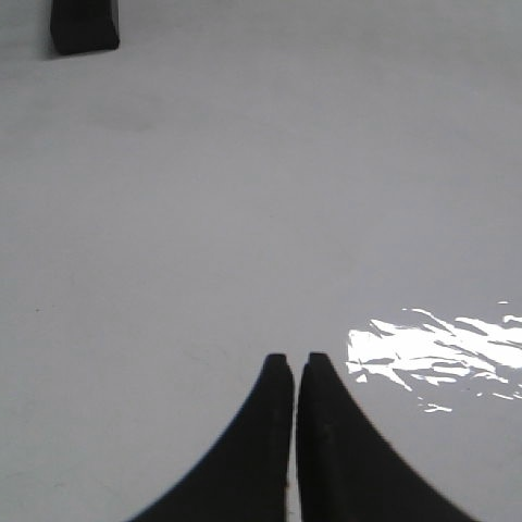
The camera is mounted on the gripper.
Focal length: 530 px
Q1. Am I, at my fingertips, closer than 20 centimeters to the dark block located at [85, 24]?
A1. No

